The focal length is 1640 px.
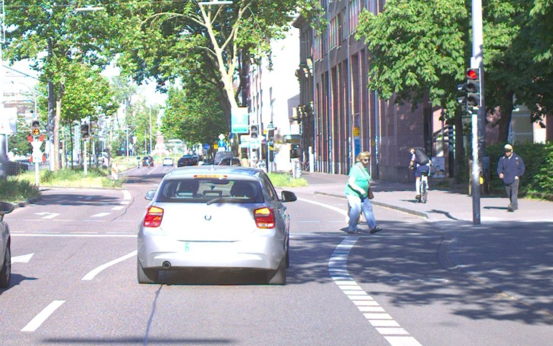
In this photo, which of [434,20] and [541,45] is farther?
[434,20]

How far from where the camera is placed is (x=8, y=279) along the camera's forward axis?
18.3 meters

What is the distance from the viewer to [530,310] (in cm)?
1676

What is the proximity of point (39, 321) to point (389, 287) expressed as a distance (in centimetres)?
576

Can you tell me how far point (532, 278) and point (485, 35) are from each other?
3674 cm

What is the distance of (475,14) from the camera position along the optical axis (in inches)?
2149

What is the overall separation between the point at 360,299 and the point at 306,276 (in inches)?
129

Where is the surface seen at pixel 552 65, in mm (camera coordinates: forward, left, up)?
(50134, -8360, 3219)

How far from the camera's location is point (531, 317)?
16.2 meters

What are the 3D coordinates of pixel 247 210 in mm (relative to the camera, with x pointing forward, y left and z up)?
(18812, 330, -424)

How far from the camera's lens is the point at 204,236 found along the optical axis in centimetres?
1876

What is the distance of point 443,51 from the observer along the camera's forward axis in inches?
2181

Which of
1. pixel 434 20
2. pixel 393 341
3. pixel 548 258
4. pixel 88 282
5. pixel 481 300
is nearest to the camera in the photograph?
pixel 393 341

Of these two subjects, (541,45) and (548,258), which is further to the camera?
(541,45)

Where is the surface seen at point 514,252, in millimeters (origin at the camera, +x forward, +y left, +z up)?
(24800, -3580, -1191)

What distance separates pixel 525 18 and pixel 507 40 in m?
5.11

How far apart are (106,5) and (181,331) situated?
6404cm

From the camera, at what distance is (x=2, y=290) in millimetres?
18327

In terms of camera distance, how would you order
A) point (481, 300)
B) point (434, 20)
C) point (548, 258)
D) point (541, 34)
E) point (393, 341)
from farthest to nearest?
point (434, 20) > point (541, 34) > point (548, 258) > point (481, 300) > point (393, 341)

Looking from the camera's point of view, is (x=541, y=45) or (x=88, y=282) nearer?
(x=88, y=282)

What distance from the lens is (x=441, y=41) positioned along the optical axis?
55.4 m

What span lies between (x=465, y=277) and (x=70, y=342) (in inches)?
332

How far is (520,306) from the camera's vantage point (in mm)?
17384
